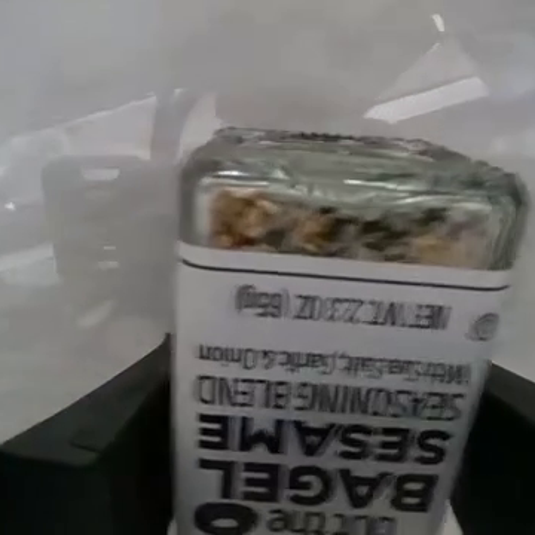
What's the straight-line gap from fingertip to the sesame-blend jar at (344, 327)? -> about 1.7 in
